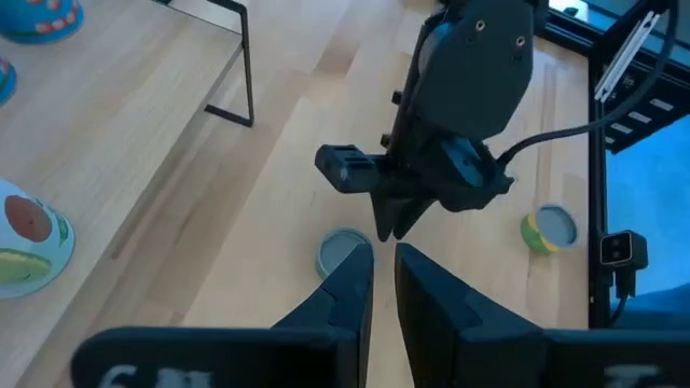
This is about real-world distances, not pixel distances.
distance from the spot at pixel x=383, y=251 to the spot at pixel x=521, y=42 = 0.295 metres
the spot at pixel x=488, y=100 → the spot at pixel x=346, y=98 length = 0.341 metres
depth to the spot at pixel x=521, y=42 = 0.189 metres
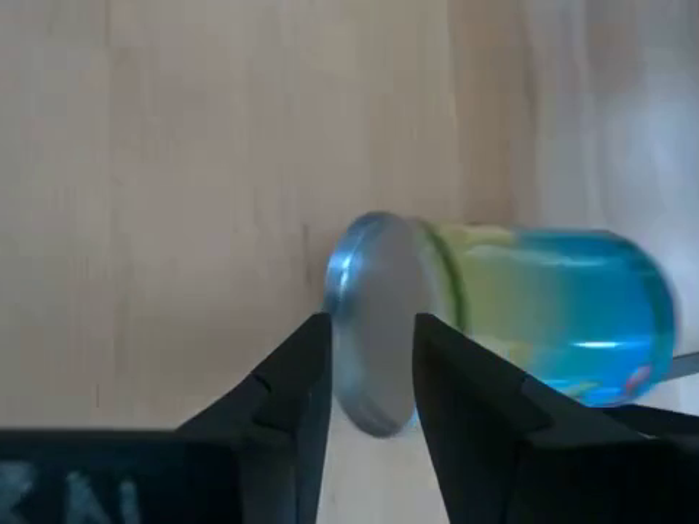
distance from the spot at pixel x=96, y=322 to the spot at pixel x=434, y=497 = 0.143 metres
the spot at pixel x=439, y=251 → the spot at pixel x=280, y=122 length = 0.083 metres
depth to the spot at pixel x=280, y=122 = 0.172 metres
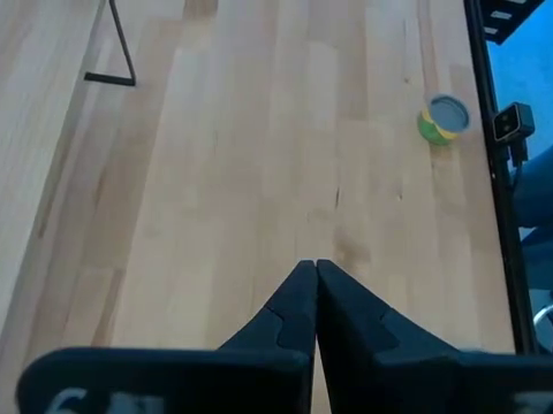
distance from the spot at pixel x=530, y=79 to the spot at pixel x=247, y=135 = 1.911 metres
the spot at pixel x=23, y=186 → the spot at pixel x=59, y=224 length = 0.149 metres
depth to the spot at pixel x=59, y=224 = 0.413 metres
